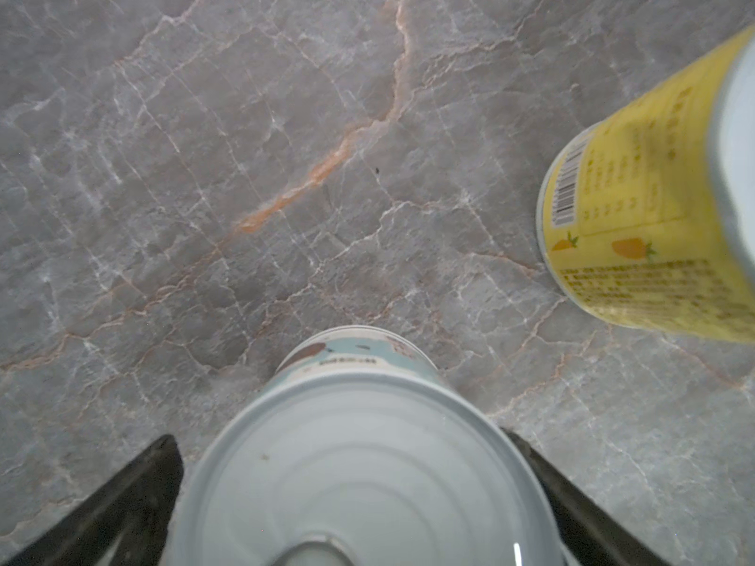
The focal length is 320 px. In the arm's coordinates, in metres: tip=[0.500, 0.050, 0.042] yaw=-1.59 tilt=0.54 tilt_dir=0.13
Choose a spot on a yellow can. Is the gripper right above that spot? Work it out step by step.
Yellow can: at (656, 196)
Where the gripper would land: (333, 454)
Offset right in the picture ≈ 0.081 m
Offset up in the picture ≈ 0.067 m
Picture right, in the arm's axes = (cos(yaw), sin(yaw)) = (cos(-1.59), sin(-1.59)) = (-0.019, -1.000)
Picture up, in the arm's axes = (-sin(yaw), cos(yaw)) = (1.000, -0.019)
Move = offset right × picture right + offset up × picture up = 0.081 × (-0.019, -1.000) + 0.067 × (1.000, -0.019) = (0.065, -0.082) m
Goal = tip + move = (0.500, 0.050) + (0.065, -0.082) = (0.565, -0.032) m
Distance to move = √(0.065² + (-0.082)²) = 0.105 m
Lined up (within 0.02 m)? 0.105 ≥ 0.02, so no
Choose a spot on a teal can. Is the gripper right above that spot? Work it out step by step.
Teal can: at (354, 470)
Where the gripper would land: (333, 454)
Offset right in the picture ≈ 0.007 m
Offset up in the picture ≈ 0.012 m, ignoring height (the point only appears below the landing spot because of the viewpoint)
Picture right, in the arm's axes = (cos(yaw), sin(yaw)) = (cos(-1.59), sin(-1.59)) = (-0.019, -1.000)
Picture up, in the arm's axes = (-sin(yaw), cos(yaw)) = (1.000, -0.019)
Move = offset right × picture right + offset up × picture up = 0.007 × (-0.019, -1.000) + 0.012 × (1.000, -0.019) = (0.012, -0.007) m
Goal = tip + move = (0.500, 0.050) + (0.012, -0.007) = (0.512, 0.043) m
Distance to move = √(0.012² + (-0.007)²) = 0.014 m
Lined up (within 0.02 m)? 0.014 < 0.02, so yes
